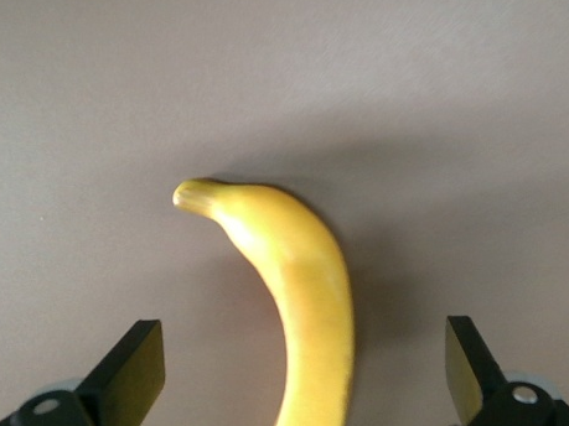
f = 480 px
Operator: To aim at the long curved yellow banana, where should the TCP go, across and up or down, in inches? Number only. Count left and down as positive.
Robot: 0.6, -0.5
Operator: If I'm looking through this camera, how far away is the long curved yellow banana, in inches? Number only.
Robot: 9.1
